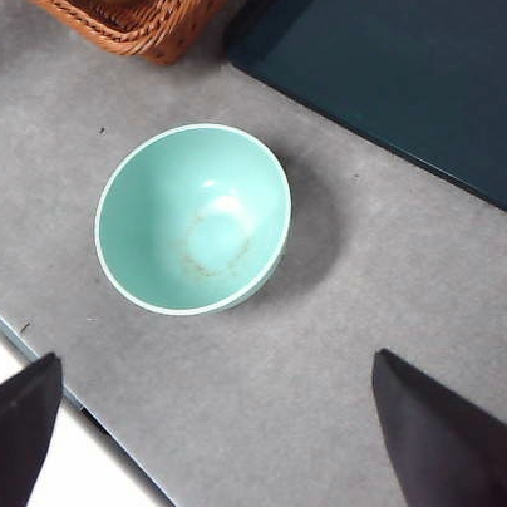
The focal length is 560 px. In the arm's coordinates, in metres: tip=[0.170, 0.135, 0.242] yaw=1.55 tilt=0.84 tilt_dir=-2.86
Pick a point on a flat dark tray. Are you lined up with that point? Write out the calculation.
Flat dark tray: pixel (432, 59)
Going straight down, the gripper lands at: (339, 445)
Error right in the image ≈ 0.081 m
Error up in the image ≈ 0.241 m
Image right, in the arm's axes = (cos(yaw), sin(yaw)) = (cos(1.55), sin(1.55)) = (0.021, 1.000)
Image up, in the arm's axes = (-sin(yaw), cos(yaw)) = (-1.000, 0.021)
Move = error right · image right + error up · image up = 0.081 · (0.021, 1.000) + 0.241 · (-1.000, 0.021) = (-0.239, 0.086) m
Target = tip + move = (0.170, 0.135) + (-0.239, 0.086) = (-0.069, 0.221) m
Distance to move = √((-0.239)² + 0.086²) = 0.254 m
Lined up (within 0.02 m)? 0.254 ≥ 0.02, so no
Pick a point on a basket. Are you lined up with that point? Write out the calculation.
Basket: pixel (168, 9)
Going straight down, the gripper lands at: (339, 445)
Error right in the image ≈ -0.083 m
Error up in the image ≈ 0.269 m
Image right, in the arm's axes = (cos(yaw), sin(yaw)) = (cos(1.55), sin(1.55)) = (0.021, 1.000)
Image up, in the arm's axes = (-sin(yaw), cos(yaw)) = (-1.000, 0.021)
Move = error right · image right + error up · image up = -0.083 · (0.021, 1.000) + 0.269 · (-1.000, 0.021) = (-0.271, -0.077) m
Target = tip + move = (0.170, 0.135) + (-0.271, -0.077) = (-0.101, 0.058) m
Distance to move = √((-0.271)² + (-0.077)²) = 0.282 m
Lined up (within 0.02 m)? 0.282 ≥ 0.02, so no
